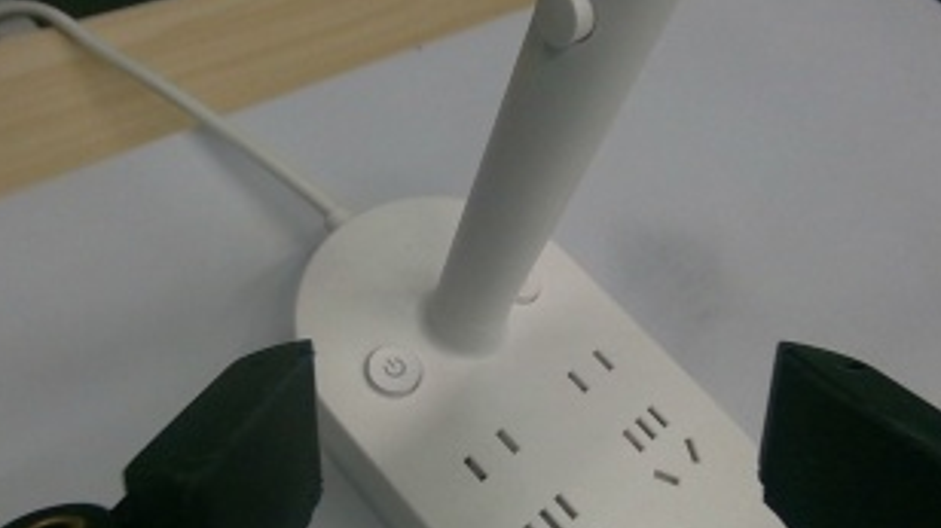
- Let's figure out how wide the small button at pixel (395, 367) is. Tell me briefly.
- Somewhere near 1.5 cm.
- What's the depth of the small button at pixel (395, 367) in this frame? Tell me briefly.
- Roughly 18.8 cm.
